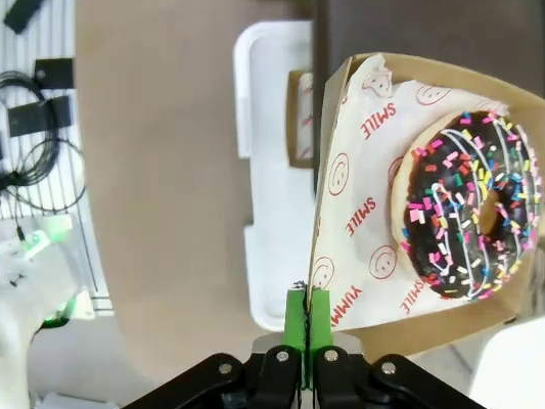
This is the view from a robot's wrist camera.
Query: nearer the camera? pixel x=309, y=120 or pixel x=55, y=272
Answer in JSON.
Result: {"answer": "pixel x=309, y=120"}
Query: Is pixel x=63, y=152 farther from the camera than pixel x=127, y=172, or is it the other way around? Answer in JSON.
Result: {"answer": "pixel x=63, y=152"}
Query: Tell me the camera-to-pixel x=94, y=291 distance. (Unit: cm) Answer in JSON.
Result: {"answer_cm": 72.5}
